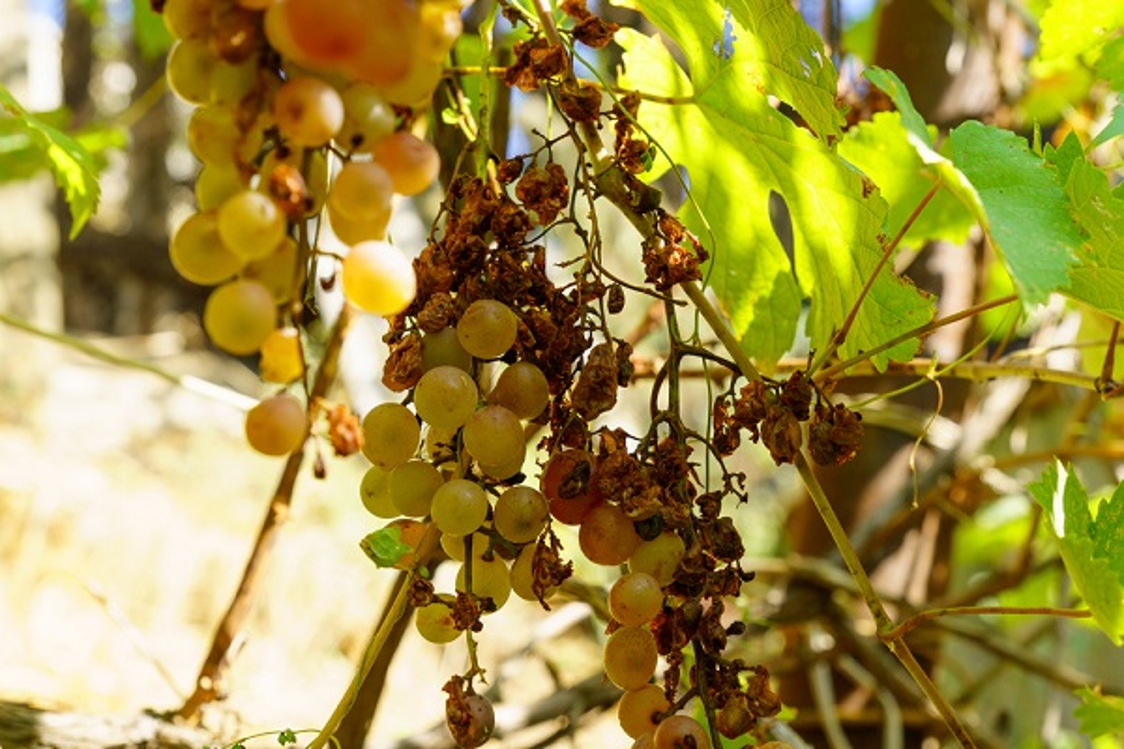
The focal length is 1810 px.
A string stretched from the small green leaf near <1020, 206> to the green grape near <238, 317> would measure 8 inches.
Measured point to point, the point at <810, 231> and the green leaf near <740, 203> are 1 inch apart.
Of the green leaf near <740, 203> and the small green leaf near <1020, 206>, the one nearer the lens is the small green leaf.
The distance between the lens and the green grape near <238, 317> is 14 inches.
